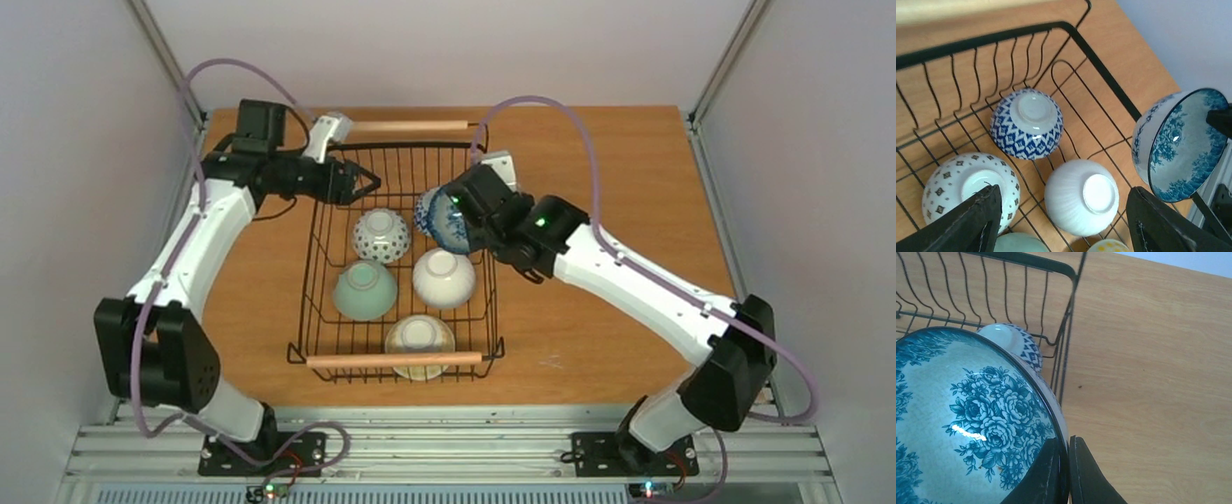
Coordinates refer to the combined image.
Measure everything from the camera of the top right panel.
Input: what sideways move puts the gripper in line with the floral bowl located at column 1182, row 144?
A: 0.14 m right B: 0.14 m left
Output: A
Input: Along the approach vector, what's the offset from the TCP to the floral bowl located at column 1182, row 144?
A: 0.14 m B: 0.29 m C: 0.07 m D: 0.03 m
Output: A
